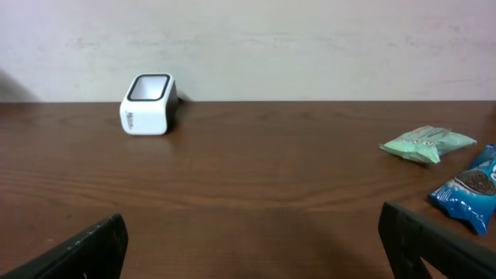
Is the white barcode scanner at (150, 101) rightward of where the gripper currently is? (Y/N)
N
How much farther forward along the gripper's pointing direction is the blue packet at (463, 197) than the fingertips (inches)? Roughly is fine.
6 inches
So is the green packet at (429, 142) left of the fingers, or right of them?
right
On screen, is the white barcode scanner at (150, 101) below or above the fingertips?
above
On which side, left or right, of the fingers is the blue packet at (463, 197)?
right
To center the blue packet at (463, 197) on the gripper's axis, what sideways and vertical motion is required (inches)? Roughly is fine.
10 inches right, 4 inches down
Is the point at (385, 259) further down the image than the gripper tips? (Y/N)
Y
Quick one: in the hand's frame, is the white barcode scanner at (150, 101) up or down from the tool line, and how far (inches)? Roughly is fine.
2 inches down
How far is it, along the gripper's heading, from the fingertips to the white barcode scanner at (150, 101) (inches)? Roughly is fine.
14 inches
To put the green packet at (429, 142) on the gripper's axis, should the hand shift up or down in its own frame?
down
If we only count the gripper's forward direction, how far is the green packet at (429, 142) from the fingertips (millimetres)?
264 millimetres
